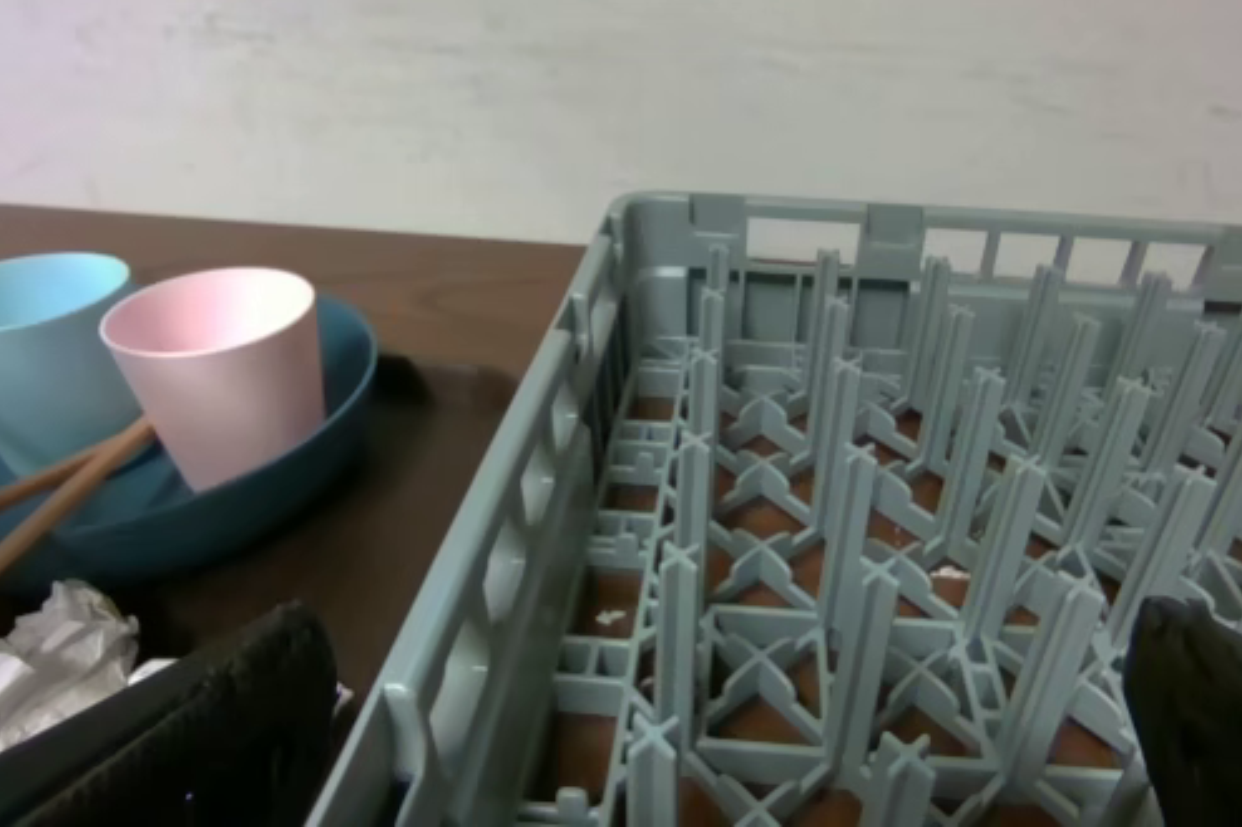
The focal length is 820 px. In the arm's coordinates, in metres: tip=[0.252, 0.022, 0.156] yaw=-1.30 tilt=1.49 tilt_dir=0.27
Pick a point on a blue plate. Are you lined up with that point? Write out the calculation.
Blue plate: pixel (152, 529)
Spot straight below the gripper: below the image
Offset right in the image ≈ -0.197 m
Offset up in the image ≈ 0.155 m
Image right, in the arm's axes = (cos(yaw), sin(yaw)) = (cos(-1.30), sin(-1.30)) = (0.267, -0.964)
Image up, in the arm's axes = (-sin(yaw), cos(yaw)) = (0.964, 0.267)
Move = offset right · image right + offset up · image up = -0.197 · (0.267, -0.964) + 0.155 · (0.964, 0.267) = (0.097, 0.231) m
New position = tip + move = (0.252, 0.022) + (0.097, 0.231) = (0.349, 0.253) m
Distance to move = √(0.097² + 0.231²) = 0.251 m
Lined up (within 0.02 m)? 0.251 ≥ 0.02, so no
